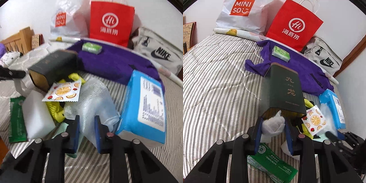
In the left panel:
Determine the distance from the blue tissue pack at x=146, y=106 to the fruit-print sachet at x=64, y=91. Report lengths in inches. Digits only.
5.6
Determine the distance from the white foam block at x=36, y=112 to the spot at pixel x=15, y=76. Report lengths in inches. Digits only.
3.5
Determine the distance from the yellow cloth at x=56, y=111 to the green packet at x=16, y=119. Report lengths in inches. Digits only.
4.3
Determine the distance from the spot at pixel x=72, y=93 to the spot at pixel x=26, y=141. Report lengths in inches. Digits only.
5.4
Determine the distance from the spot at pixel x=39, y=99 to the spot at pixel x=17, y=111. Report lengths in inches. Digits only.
3.5
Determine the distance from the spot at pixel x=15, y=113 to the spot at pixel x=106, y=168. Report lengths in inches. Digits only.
9.0
